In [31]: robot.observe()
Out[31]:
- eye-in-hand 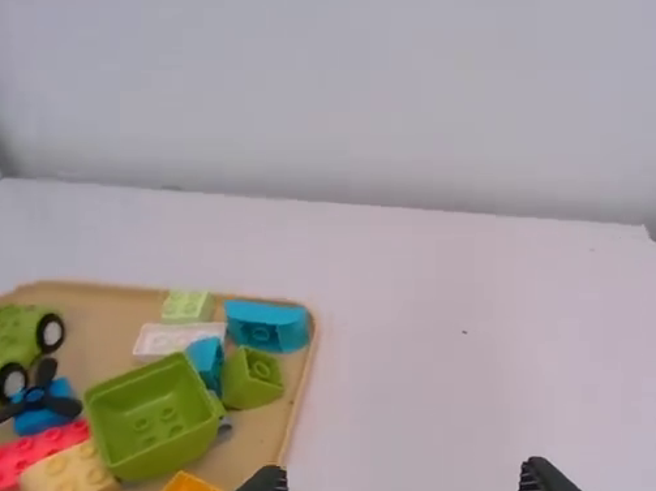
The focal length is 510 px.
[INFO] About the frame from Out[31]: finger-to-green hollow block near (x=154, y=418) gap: 285 millimeters
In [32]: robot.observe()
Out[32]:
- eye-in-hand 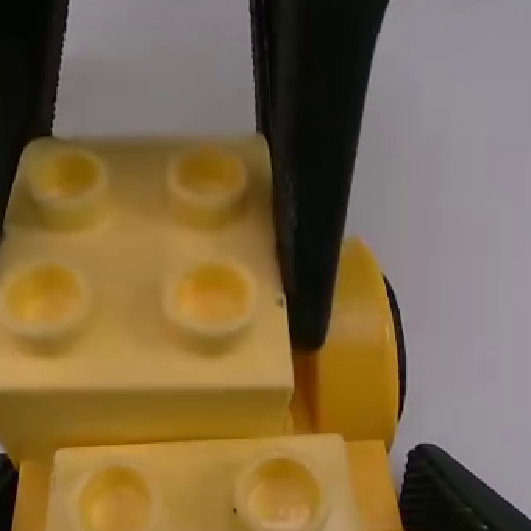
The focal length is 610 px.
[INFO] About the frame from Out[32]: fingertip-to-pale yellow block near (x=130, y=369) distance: 39 millimeters
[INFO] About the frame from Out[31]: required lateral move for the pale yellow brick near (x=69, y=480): left
